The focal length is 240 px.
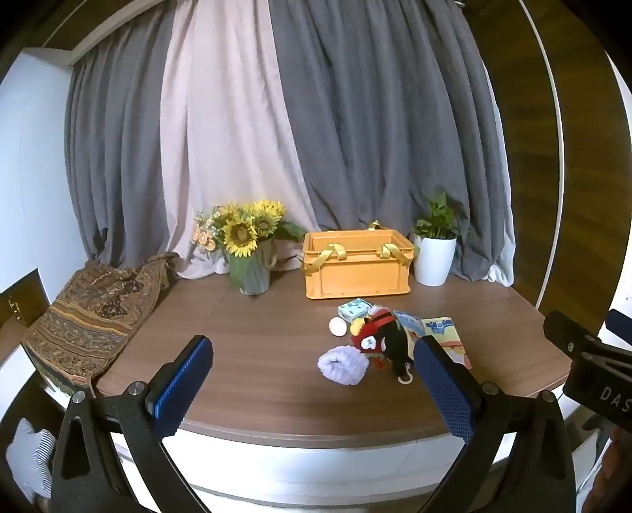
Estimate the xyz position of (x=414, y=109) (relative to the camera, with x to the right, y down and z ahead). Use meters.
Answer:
(0.303, -0.480, 0.570)

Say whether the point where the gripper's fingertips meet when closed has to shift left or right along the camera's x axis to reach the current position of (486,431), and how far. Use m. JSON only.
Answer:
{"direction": "right", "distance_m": 0.046}

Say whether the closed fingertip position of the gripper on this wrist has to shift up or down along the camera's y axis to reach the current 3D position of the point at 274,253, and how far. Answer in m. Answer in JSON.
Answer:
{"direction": "up", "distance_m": 0.076}

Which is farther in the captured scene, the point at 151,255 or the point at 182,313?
the point at 151,255

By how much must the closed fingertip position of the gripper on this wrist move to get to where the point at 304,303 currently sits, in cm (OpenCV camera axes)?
(-2.4, 5.6, 48.7)

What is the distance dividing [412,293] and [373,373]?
324 mm

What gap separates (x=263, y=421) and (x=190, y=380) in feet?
0.91

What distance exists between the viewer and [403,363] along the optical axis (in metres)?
0.37

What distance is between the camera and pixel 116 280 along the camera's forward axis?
26.74 inches

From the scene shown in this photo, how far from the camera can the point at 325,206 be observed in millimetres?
770

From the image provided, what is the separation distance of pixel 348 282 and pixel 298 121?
20.51 inches

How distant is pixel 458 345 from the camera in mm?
389

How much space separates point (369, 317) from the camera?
0.43m

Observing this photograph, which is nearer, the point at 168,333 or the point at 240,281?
the point at 168,333

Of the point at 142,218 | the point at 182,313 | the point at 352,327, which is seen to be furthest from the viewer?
the point at 142,218

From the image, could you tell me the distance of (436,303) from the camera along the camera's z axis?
1.826 ft

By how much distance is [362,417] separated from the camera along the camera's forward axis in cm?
28.7

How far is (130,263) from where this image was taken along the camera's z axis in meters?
0.74

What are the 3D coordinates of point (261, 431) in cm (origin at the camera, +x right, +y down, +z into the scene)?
(-7.1, 22.4, 27.1)

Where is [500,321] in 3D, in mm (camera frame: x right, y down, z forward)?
(432, 125, 428)

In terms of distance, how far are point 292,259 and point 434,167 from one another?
554mm

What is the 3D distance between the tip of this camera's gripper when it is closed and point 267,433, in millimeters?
244

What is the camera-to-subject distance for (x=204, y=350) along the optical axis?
87 mm

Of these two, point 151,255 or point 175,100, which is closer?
point 175,100

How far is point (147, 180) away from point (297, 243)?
1.978 feet

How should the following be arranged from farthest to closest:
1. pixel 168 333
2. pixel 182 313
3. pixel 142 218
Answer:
pixel 142 218
pixel 182 313
pixel 168 333

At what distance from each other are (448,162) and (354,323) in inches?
21.68
